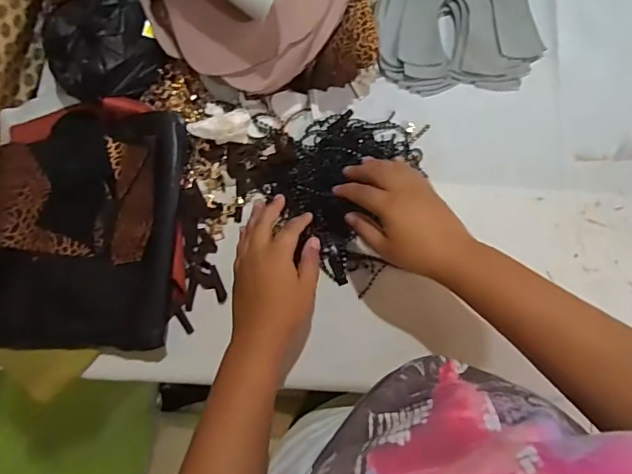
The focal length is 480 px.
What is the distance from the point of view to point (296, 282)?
0.431 metres

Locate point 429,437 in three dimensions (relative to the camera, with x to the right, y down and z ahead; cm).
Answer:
(6.3, 10.9, 27.3)

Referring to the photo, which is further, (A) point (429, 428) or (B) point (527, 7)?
(B) point (527, 7)

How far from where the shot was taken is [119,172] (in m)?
0.520

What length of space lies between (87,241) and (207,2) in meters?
0.274

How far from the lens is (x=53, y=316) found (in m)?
0.506

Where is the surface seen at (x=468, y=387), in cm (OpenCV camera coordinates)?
(10.7, 10.3, 33.9)

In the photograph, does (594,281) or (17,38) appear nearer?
(594,281)

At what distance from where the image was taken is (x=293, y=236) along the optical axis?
17.60 inches

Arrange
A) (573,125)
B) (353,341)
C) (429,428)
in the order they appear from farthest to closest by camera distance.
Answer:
(573,125)
(353,341)
(429,428)

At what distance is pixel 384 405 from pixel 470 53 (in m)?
0.411

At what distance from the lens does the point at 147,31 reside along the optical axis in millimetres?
509

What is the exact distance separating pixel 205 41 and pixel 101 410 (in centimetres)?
84.5

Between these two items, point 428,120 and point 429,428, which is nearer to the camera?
point 429,428

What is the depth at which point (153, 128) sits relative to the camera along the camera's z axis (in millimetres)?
500

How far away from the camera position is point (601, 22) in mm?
564

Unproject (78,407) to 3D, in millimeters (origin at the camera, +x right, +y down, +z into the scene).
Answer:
(-447, 317, 957)

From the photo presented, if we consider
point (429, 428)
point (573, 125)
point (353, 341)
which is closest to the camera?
point (429, 428)

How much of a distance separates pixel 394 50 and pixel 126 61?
0.975 feet

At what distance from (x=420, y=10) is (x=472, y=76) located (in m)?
0.103

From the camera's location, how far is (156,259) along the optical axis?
50.0 cm

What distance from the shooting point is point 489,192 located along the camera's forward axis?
52.8cm

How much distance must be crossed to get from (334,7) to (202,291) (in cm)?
32.9
